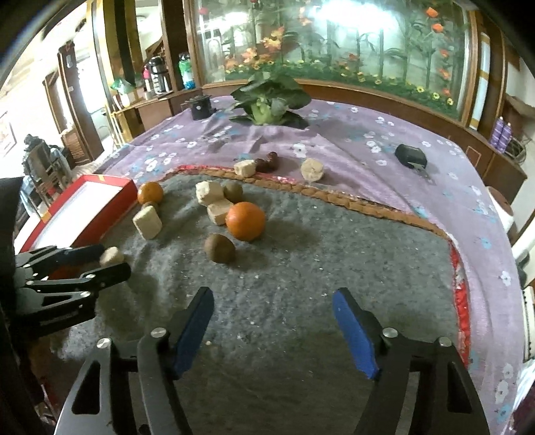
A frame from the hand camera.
Were both items moved onto the same ray from the camera without changing their distances, which would be the occluded one, the orange near (245,220) or the dark fruit near (271,161)? the dark fruit
Would the lens need a longer focus distance for the black cup than for the dark fruit near (271,161)? yes
Scanning the photo bottom row first and moving up, which gets encountered earlier, the black cup or the orange near (245,220)? the orange
Which vertical rule-of-thirds line is the purple flowered cloth near (351,141) nearer to: right or left? right
